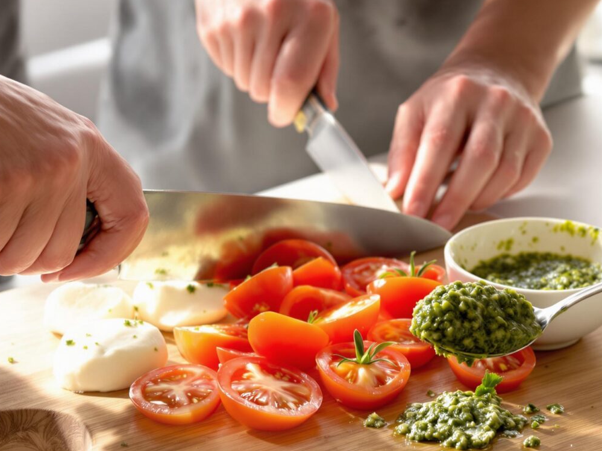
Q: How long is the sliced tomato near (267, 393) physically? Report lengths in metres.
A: About 0.053 m
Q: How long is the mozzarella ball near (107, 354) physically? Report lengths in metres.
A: About 0.060 m
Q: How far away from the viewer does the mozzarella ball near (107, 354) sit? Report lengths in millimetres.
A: About 737 mm
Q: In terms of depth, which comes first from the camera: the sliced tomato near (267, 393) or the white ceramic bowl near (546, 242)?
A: The sliced tomato
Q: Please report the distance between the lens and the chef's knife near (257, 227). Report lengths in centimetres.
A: About 83.8 cm
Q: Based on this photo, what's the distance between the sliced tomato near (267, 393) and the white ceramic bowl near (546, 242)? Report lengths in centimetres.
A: About 20.8 cm
